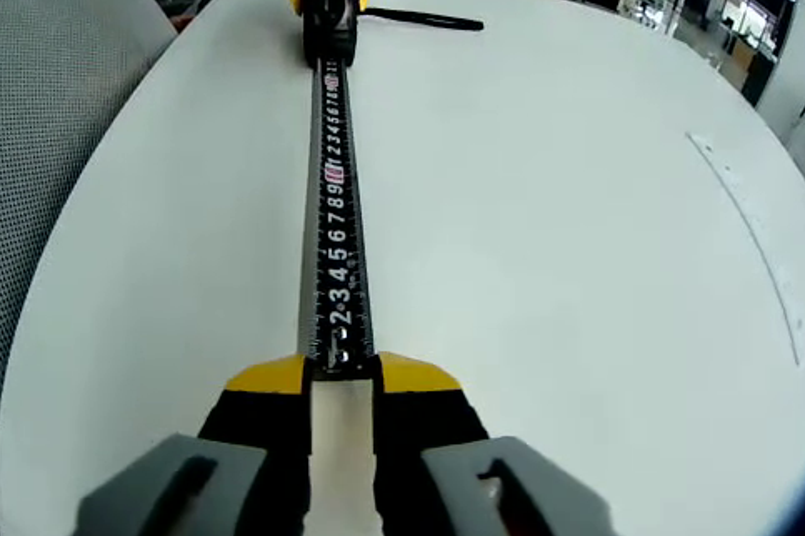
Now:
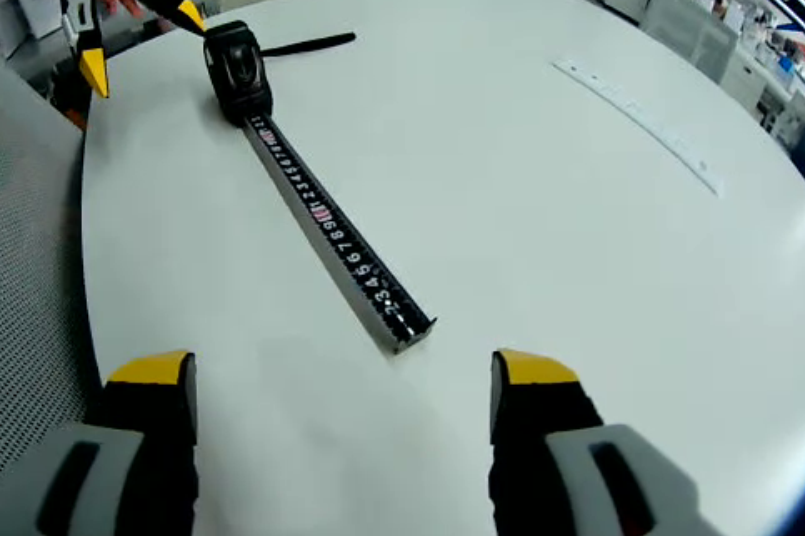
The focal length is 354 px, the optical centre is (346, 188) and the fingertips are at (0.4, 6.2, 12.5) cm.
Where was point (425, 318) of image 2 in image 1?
[371, 348]
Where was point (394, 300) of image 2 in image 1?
[349, 308]
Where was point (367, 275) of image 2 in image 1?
[338, 263]
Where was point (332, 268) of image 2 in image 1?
[307, 238]
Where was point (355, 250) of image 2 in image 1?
[344, 228]
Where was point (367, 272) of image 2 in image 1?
[341, 259]
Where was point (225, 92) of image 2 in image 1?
[308, 27]
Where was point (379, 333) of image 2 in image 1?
[304, 339]
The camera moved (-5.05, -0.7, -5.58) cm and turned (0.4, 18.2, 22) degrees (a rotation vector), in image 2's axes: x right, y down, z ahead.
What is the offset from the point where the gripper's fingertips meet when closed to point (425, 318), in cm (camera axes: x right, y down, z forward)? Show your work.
Same point in image 1: (371, 348)
Lens distortion: small
Without the rotation = (371, 348) rotated by (-0.4, -18.2, -22) degrees = (320, 351)
Parallax in x = 320 - 425 = -105 px
Pixels from centre = 320 - 346 = -26 px
Depth = (focal length × move right - pixels from centre × move ahead) / parallax = (354 × (-5.05) - (-26) × (-5.58)) / (-105) = (-1787.7 - 145.08) / (-105) = -1932.78 / (-105) = 18.4 cm
Right of the camera ≈ 4.4 cm
Down from the camera ≈ 7.3 cm
From the fingertips = (right, down, depth) - fingertips = (4.4, 7.3, 18.4) - (0.4, 6.2, 12.5) = (4.0, 1.1, 5.9) cm
Between the fingers? no
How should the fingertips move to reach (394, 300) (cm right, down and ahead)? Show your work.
Same point in image 1: (349, 308)
Lens distortion: small
Without the rotation = (349, 308) rotated by (-0.4, -18.2, -22) degrees = (284, 326)
Parallax in x = 284 - 394 = -110 px
Pixels from centre = 284 - 346 = -62 px
Depth = (focal length × move right - pixels from centre × move ahead) / parallax = (354 × (-5.05) - (-62) × (-5.58)) / (-110) = (-1787.7 - 345.96) / (-110) = -2133.66 / (-110) = 19.4 cm
Right of the camera ≈ 2.7 cm
Down from the camera ≈ 6.4 cm
From the fingertips = (right, down, depth) - fingertips = (2.7, 6.4, 19.4) - (0.4, 6.2, 12.5) = (2.3, 0.2, 6.9) cm
Between the fingers? no
